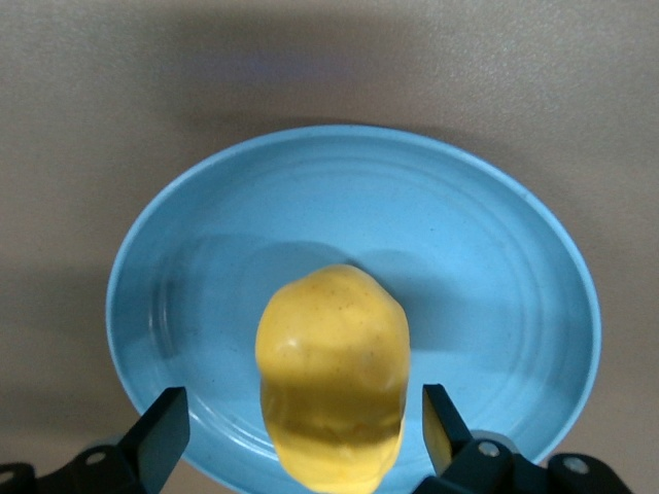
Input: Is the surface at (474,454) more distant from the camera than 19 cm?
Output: nope
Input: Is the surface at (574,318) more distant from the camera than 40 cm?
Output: nope
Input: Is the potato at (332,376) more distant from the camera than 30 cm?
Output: nope
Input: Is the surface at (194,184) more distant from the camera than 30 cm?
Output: nope
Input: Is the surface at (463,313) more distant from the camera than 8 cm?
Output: yep
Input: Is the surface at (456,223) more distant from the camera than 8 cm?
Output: yep
